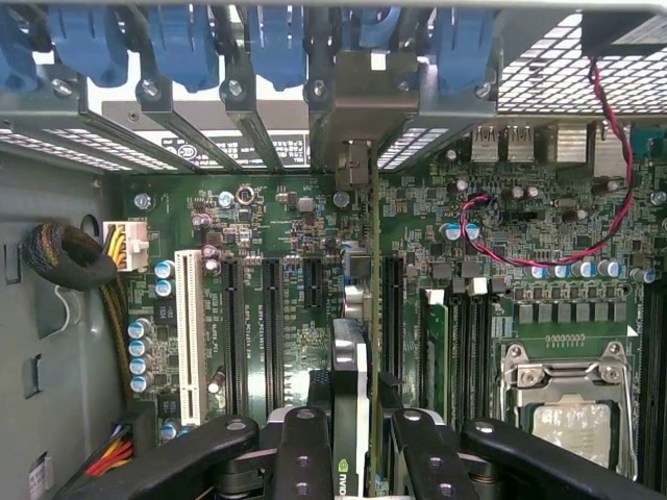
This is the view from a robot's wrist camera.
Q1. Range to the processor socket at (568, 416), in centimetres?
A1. 21.7 centimetres

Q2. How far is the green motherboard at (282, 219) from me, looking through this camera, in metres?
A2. 0.210 metres

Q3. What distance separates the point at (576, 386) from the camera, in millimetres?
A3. 218 millimetres

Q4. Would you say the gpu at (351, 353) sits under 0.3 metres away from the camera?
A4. Yep

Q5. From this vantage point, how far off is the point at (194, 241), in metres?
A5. 0.208 metres

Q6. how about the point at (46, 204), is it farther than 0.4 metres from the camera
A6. Nope

